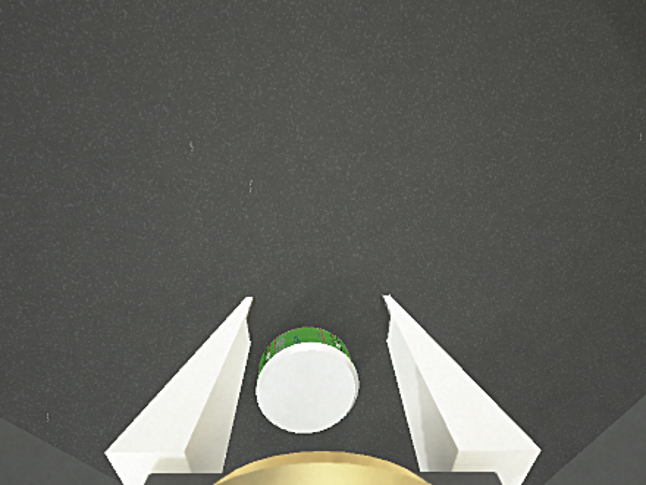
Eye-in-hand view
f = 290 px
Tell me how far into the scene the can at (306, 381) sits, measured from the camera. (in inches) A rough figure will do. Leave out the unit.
9
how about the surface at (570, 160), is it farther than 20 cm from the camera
Yes
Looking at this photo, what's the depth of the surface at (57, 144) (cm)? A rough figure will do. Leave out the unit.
20
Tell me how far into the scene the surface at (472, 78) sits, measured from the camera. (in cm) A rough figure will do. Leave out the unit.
24
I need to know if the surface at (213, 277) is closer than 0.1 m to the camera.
No
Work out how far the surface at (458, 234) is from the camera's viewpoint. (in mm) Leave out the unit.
259
